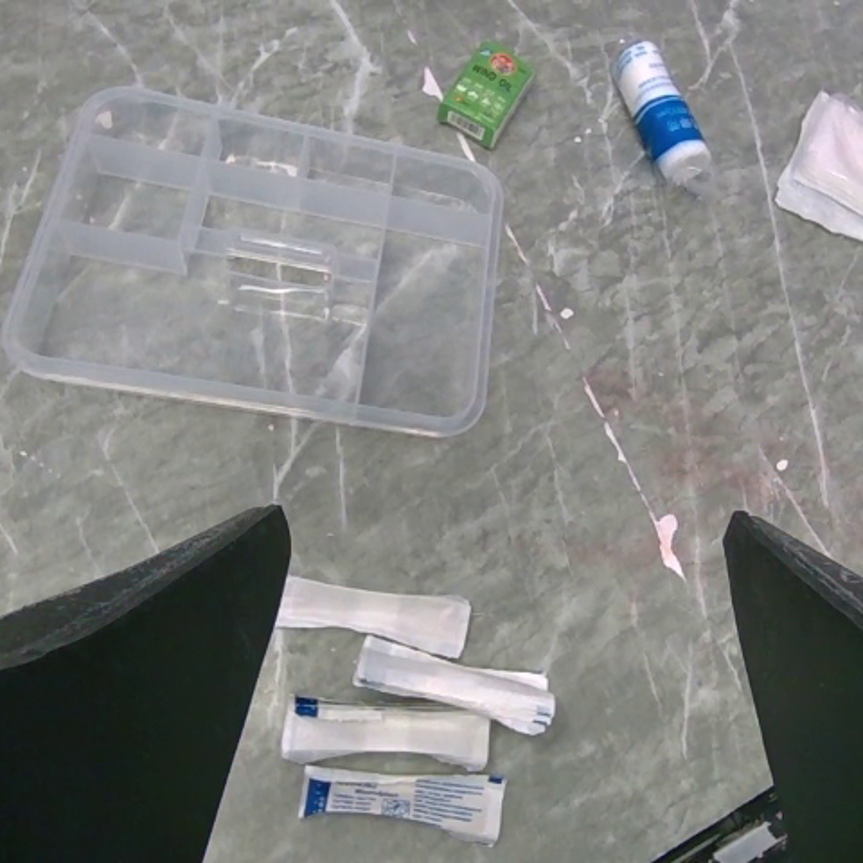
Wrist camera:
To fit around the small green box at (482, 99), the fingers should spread 36 millimetres.
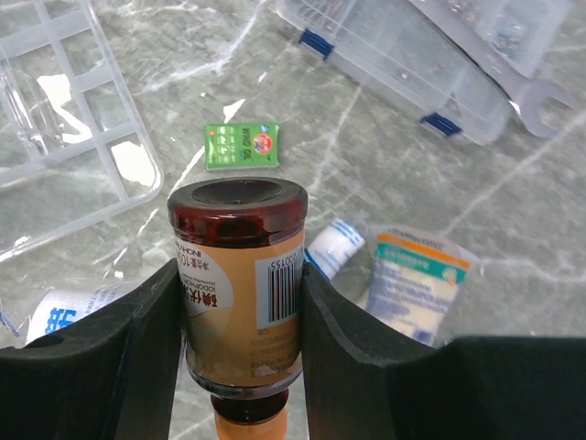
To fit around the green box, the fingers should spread 34 millimetres.
